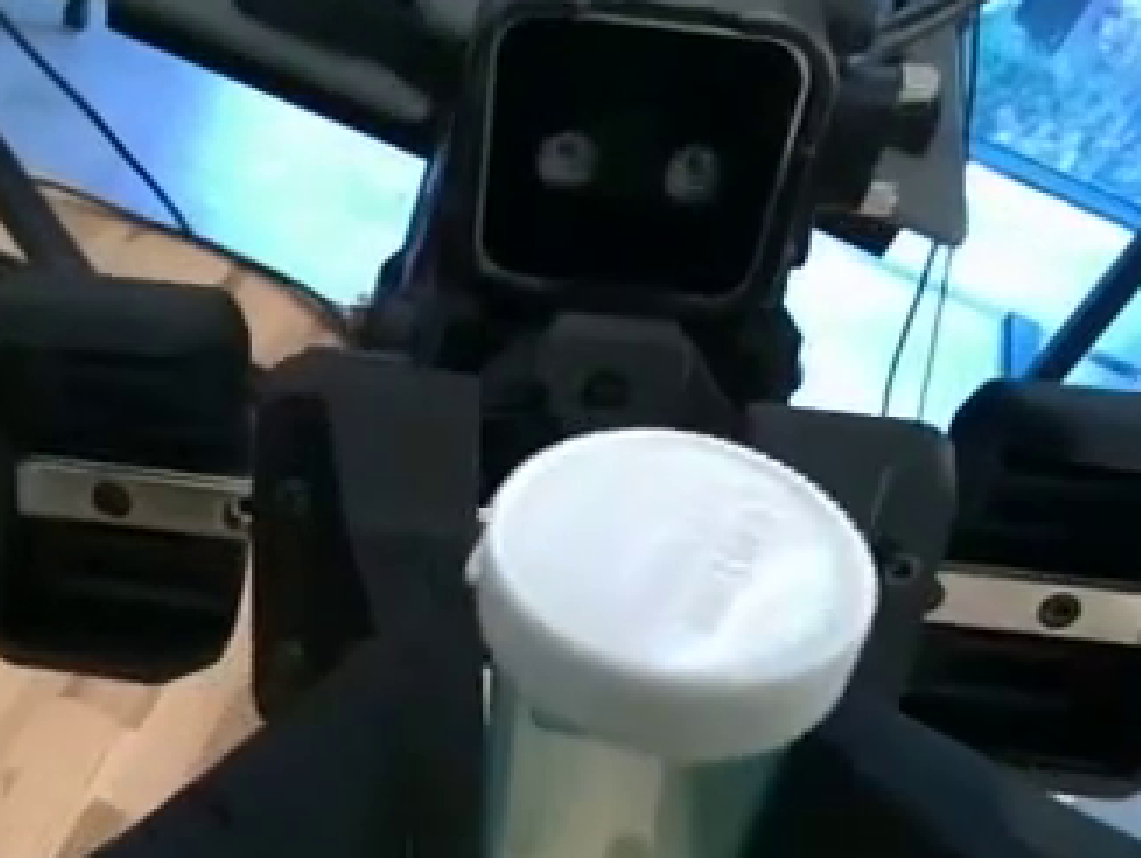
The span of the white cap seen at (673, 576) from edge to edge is 25 millimetres.
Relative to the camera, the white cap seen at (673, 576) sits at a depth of 74 millimetres.
